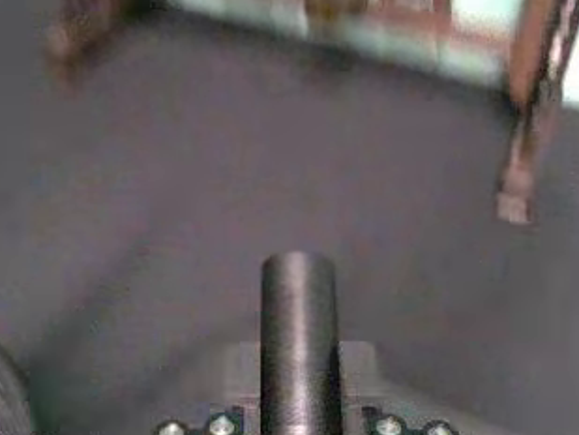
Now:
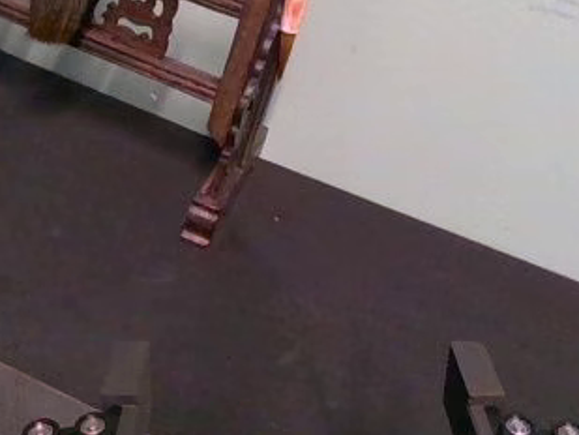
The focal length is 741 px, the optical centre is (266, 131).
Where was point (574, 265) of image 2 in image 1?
out of view
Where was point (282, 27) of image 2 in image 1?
out of view
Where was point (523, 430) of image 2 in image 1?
on the gripper
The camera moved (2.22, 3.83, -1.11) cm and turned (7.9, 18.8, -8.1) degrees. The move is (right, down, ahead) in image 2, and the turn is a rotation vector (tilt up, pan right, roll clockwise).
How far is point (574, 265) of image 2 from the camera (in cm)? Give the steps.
In image 1: out of view, so can't triangulate
Depth by eye ~ 40.1 cm
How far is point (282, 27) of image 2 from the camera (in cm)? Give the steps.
In image 1: out of view, so can't triangulate
Depth by eye ~ 32.7 cm
